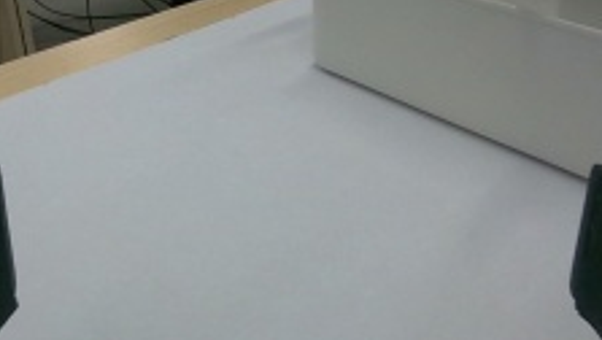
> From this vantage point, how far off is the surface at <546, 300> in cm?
29.8
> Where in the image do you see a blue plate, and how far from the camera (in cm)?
Not in the image.
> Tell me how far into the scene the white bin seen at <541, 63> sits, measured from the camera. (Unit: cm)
35.2
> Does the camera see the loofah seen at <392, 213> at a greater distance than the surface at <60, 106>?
Not in frame.
